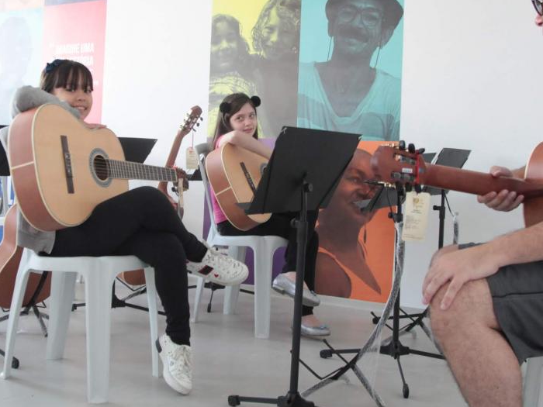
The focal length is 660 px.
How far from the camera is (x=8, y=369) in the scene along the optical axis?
2.39 meters

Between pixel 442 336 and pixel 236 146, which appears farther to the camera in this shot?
pixel 236 146

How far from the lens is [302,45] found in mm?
4279

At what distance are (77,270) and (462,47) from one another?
105 inches

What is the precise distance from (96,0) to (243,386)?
375 cm

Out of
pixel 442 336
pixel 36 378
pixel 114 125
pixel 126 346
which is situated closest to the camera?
pixel 442 336

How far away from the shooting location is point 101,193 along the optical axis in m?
2.35

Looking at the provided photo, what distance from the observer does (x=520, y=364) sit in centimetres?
145

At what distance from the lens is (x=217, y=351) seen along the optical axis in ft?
9.53

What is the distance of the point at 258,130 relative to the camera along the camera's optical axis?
4.36 meters

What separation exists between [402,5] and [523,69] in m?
0.81

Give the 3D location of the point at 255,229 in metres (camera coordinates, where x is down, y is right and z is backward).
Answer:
(0.13, -0.09, -3.33)

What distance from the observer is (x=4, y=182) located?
425 centimetres

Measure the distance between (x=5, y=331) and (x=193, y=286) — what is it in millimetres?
1034

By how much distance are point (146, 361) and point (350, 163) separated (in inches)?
48.3

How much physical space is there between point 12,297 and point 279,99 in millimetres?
2231

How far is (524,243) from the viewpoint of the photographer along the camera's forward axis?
144 centimetres

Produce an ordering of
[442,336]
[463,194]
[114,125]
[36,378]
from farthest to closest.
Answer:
[114,125] > [463,194] > [36,378] > [442,336]

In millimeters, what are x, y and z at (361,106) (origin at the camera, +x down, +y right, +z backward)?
(-603, 553, -4116)

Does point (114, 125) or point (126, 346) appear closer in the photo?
point (126, 346)

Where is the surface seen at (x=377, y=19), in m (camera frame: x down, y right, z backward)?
(-1.13, 0.64, -4.07)

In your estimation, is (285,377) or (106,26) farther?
(106,26)

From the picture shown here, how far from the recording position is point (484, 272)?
4.77 feet
